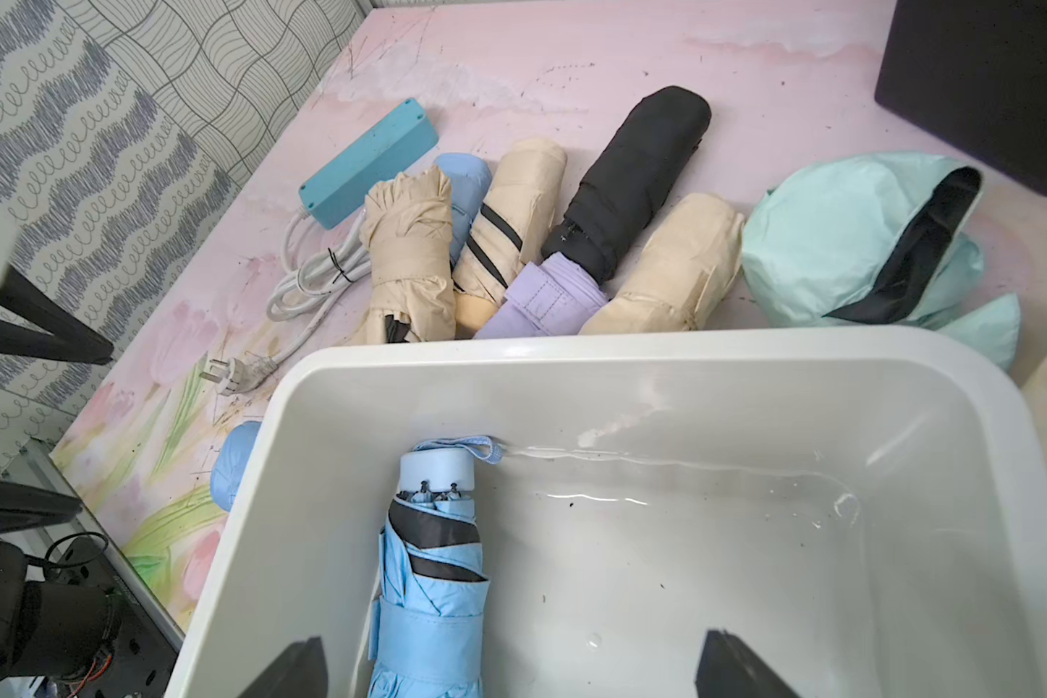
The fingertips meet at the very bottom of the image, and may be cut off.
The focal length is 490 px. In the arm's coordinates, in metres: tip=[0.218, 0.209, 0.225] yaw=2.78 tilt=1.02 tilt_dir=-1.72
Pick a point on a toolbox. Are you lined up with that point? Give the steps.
Toolbox: at (1038, 97)
Where the gripper would land if lowered straight down: (634, 677)
Error right in the image ≈ 0.252 m
Error up in the image ≈ 0.255 m
Image right, in the arm's axes = (cos(yaw), sin(yaw)) = (cos(2.78), sin(2.78)) = (-0.935, 0.354)
Image up, in the arm's axes = (-sin(yaw), cos(yaw)) = (-0.354, -0.935)
Move = error right × image right + error up × image up = 0.252 × (-0.935, 0.354) + 0.255 × (-0.354, -0.935) = (-0.326, -0.149) m
Target = tip + move = (0.218, 0.209) + (-0.326, -0.149) = (-0.108, 0.060) m
Distance to move = √((-0.326)² + (-0.149)²) = 0.358 m
Lined up (within 0.02 m)? 0.358 ≥ 0.02, so no
